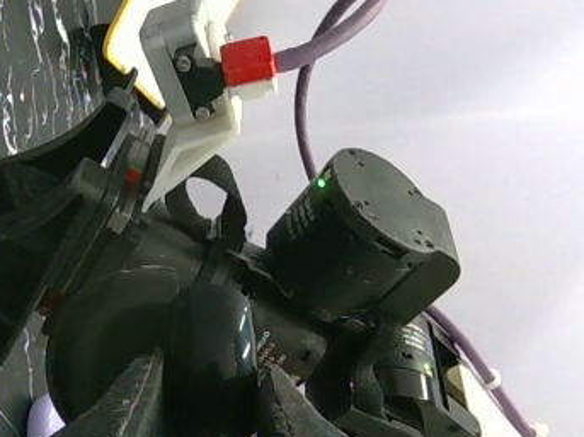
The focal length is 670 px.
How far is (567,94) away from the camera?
0.903 metres

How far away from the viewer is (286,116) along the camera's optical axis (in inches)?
36.50

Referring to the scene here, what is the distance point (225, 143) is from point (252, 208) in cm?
65.8

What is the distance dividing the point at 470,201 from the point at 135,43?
1.563 ft

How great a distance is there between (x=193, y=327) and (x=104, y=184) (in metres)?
0.125

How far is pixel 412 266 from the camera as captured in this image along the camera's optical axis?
0.276 meters

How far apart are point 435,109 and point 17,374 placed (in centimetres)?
66.1

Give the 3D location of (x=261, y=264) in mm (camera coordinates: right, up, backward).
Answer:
(-14, -21, -305)

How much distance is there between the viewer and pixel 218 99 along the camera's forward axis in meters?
0.249

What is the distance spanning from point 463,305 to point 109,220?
706 mm

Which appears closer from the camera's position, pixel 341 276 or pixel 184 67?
pixel 184 67

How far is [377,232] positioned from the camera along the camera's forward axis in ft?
0.855

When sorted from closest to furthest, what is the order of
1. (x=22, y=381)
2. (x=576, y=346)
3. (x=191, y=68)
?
(x=191, y=68) < (x=22, y=381) < (x=576, y=346)

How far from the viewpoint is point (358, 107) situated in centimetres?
92.3

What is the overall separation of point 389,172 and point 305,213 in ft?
0.137

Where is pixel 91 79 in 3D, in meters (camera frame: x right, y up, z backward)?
(-0.195, 0.135, -0.646)

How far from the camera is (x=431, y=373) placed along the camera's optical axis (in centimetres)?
33.6

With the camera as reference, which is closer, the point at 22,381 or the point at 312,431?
the point at 312,431

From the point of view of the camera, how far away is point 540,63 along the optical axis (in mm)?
911

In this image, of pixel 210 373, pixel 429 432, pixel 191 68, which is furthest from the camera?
pixel 429 432

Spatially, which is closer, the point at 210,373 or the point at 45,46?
the point at 210,373

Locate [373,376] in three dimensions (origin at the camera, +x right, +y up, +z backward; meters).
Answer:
(0.038, -0.075, -0.316)

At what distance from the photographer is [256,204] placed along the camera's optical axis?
91.6 cm
